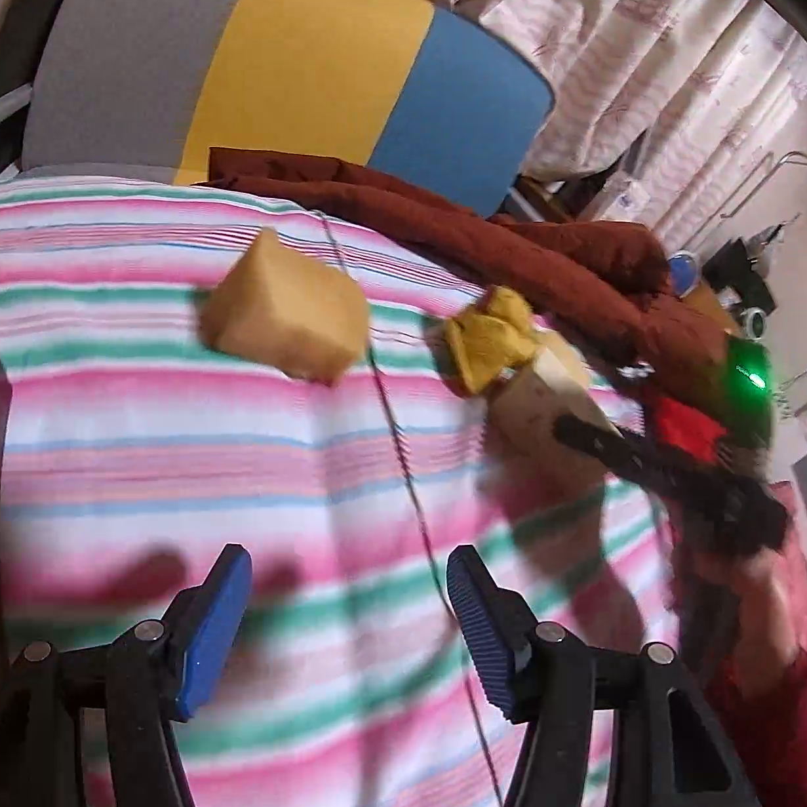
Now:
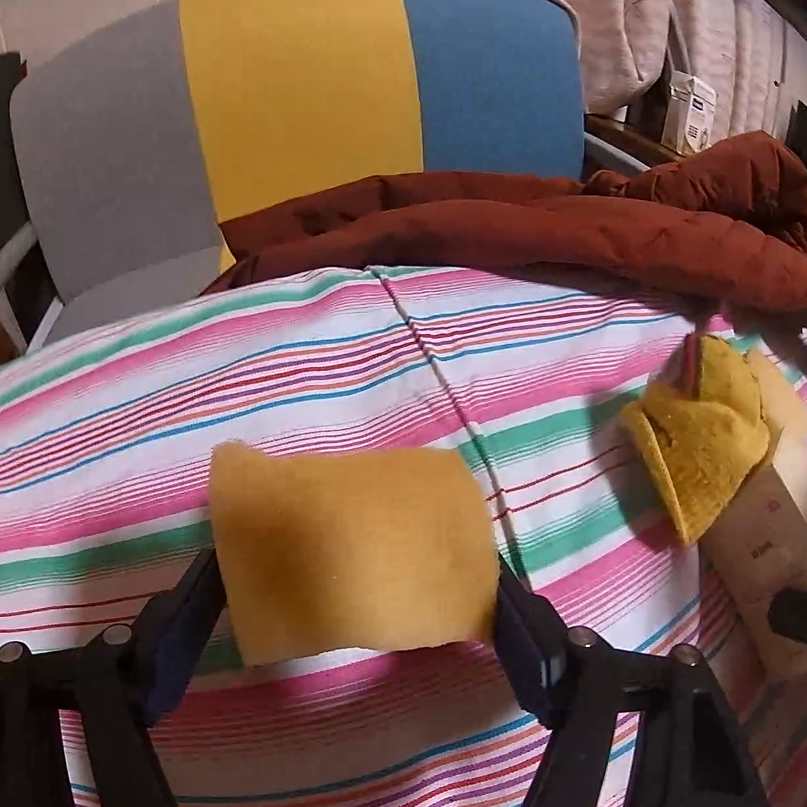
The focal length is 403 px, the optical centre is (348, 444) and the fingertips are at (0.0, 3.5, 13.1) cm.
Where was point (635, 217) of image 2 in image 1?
[497, 235]
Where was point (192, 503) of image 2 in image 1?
[192, 280]
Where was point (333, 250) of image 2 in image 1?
[292, 192]
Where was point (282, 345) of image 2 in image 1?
[257, 226]
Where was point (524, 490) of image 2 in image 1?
[380, 332]
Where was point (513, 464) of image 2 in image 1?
[376, 319]
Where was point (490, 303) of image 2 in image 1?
[383, 252]
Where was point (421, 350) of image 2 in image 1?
[337, 258]
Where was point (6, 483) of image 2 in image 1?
[27, 246]
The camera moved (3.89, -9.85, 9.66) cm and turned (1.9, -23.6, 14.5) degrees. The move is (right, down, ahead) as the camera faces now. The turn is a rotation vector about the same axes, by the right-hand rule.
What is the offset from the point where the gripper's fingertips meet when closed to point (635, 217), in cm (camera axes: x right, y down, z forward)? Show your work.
Same point in image 1: (497, 235)
Lens distortion: too large to triangulate
Depth by eye: about 16.2 cm
Right of the camera: about 16.7 cm
Down from the camera: about -13.2 cm
From the fingertips = (right, down, depth) - fingertips = (16.7, -13.2, 16.2) - (0.0, 3.5, 13.1) = (16.7, -16.7, 3.1) cm
Between the fingers? no
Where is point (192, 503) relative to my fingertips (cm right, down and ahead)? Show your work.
Same point in image 1: (192, 280)
Lens distortion: too large to triangulate
Depth by eye: about 14.6 cm
Right of the camera: about -6.0 cm
Down from the camera: about 2.3 cm
From the fingertips = (right, down, depth) - fingertips = (-6.0, 2.3, 14.6) - (0.0, 3.5, 13.1) = (-6.0, -1.2, 1.5) cm
Between the fingers? no
